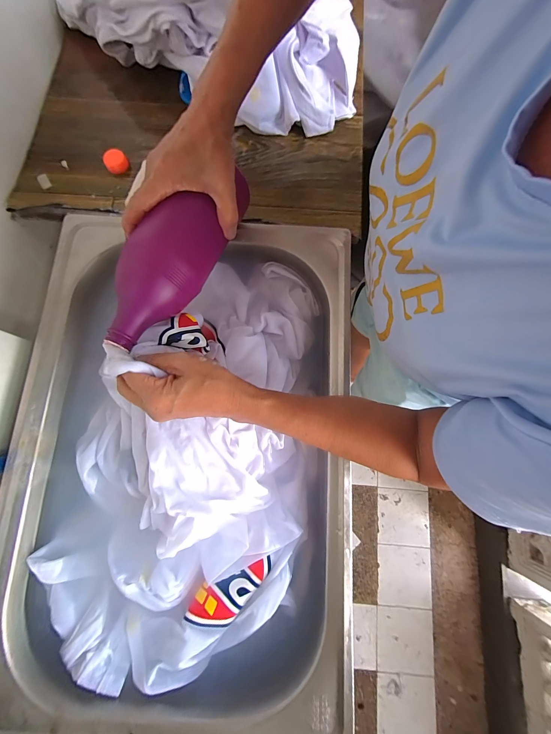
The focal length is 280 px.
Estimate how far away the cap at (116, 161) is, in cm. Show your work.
Endpoints: (102, 162), (129, 162)
Actual size ≈ 3.9 cm
Apparent size = 129 - 102 = 27 px
Depth = focal length × actual size / apparent size = 280 × 3.9 / 27 = 40.4 cm
